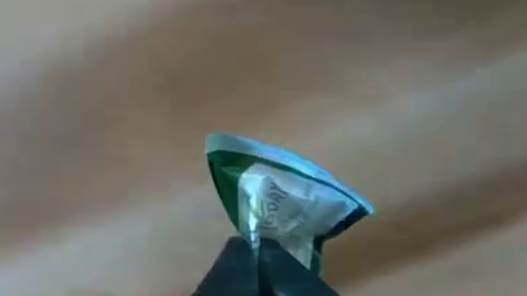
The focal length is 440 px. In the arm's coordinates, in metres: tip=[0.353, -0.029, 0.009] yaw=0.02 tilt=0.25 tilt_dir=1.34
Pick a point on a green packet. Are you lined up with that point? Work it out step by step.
Green packet: pixel (288, 203)
Where the gripper would land: (252, 252)
Error right in the image ≈ 0.007 m
Error up in the image ≈ 0.015 m
Image right, in the arm's axes = (cos(yaw), sin(yaw)) = (cos(0.02), sin(0.02)) = (1.000, 0.020)
Image up, in the arm's axes = (-sin(yaw), cos(yaw)) = (-0.020, 1.000)
Move = error right × image right + error up × image up = 0.007 × (1.000, 0.020) + 0.015 × (-0.020, 1.000) = (0.007, 0.015) m
Goal = tip + move = (0.353, -0.029) + (0.007, 0.015) = (0.360, -0.014) m
Length of the move = √(0.007² + 0.015²) = 0.017 m
Lined up (within 0.02 m)? 0.017 < 0.02, so yes
